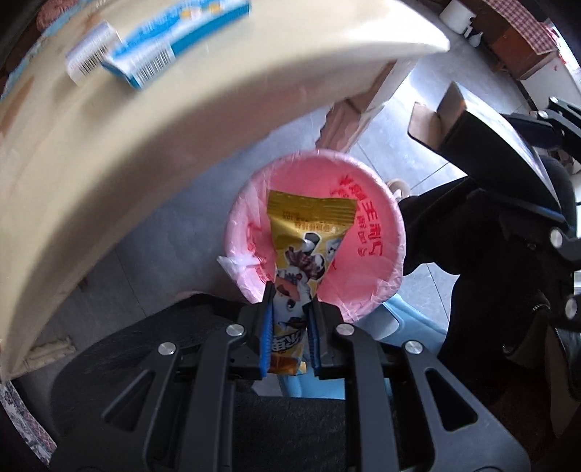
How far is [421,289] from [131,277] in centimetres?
87.5

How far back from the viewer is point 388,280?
304 mm

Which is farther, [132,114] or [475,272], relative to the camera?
[475,272]

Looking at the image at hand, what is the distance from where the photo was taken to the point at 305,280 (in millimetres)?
96

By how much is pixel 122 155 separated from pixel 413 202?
527 mm

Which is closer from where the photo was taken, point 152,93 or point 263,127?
point 152,93

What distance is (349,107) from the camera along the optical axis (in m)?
0.324

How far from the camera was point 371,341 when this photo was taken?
0.232ft

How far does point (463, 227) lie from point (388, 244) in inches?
5.54

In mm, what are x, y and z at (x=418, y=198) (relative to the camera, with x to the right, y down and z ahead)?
(298, -82, 457)

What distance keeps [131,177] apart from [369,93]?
311mm

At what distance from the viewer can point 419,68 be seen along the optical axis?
69.9 cm

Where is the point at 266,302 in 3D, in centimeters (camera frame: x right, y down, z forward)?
(-1.1, 3.1, 9.7)

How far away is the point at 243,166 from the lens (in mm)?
581

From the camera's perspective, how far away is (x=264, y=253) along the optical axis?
1.458 feet

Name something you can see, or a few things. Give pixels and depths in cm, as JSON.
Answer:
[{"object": "cream desk", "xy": [109, 174], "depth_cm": 10.2}]

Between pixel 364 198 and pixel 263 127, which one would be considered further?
pixel 364 198

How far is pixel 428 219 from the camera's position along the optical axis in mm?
378
